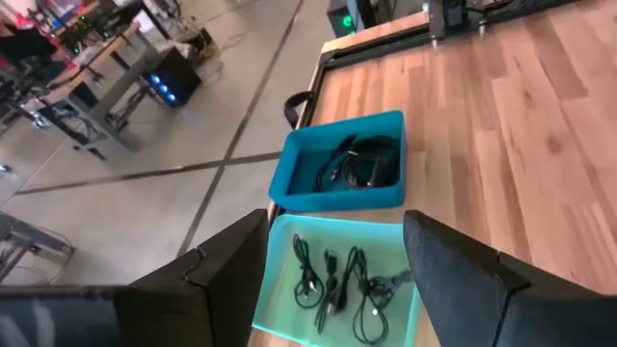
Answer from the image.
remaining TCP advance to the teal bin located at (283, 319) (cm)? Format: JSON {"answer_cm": 29.4}
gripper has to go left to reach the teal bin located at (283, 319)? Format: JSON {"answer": true}
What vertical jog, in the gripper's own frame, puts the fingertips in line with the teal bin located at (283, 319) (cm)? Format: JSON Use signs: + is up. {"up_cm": -33.1}
